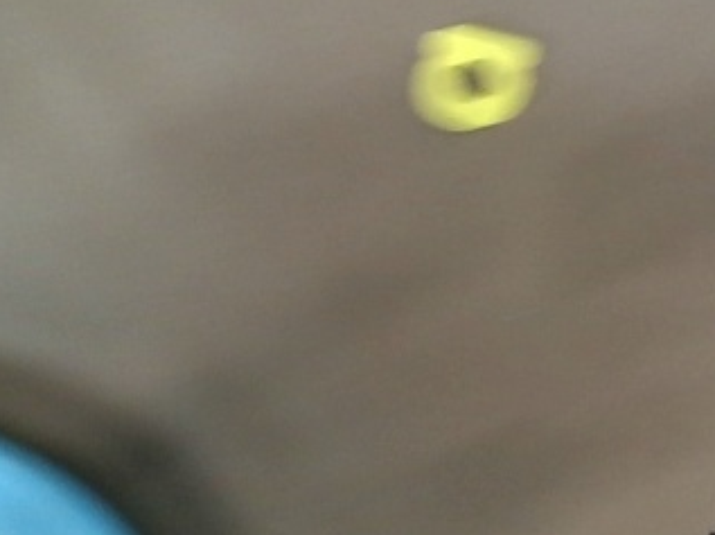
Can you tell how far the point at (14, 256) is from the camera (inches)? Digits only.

10.7

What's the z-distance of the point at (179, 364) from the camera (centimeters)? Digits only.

27.5

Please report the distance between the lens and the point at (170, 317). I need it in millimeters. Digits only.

270

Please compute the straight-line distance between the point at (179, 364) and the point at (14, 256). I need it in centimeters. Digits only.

5.6

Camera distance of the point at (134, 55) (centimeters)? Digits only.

24.8

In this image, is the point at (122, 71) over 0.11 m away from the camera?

Yes.

